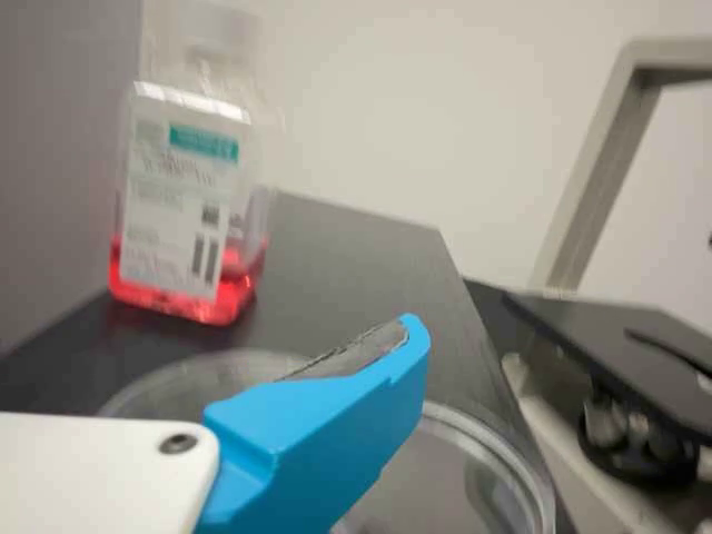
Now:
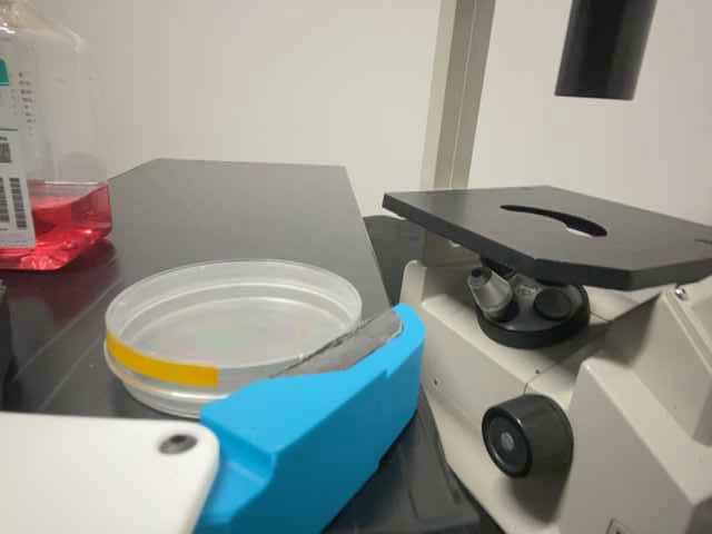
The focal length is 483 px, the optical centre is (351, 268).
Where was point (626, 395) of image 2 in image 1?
out of view
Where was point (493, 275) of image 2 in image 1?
[612, 405]
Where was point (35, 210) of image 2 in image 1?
[222, 269]
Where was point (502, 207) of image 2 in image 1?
[626, 331]
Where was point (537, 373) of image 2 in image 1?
[641, 516]
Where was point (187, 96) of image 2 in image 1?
[298, 130]
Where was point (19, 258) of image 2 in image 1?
[195, 305]
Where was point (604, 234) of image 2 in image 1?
out of view
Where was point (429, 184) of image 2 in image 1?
[543, 283]
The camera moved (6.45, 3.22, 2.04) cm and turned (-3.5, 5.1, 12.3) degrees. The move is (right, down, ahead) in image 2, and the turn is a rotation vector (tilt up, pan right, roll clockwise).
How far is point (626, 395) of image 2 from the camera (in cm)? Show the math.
Same point in image 1: out of view, so can't triangulate
Depth by eye ≈ 26.4 cm
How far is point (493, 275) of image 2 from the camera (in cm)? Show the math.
Same point in image 1: (612, 405)
Lens distortion: small
Corrected for the turn = (612, 405) rotated by (3.5, -5.1, -12.3) degrees = (575, 318)
Disparity in x = 575 − 493 = 82 px
Pixels from centre = 575 − 351 = 224 px
Depth = (focal length × move right − pixels from centre × move ahead) / disparity = (483 × 6.45 − 224 × 2.04) / 82 = (3115.35 − 456.96) / 82 = 2658.39 / 82 = 32.4 cm
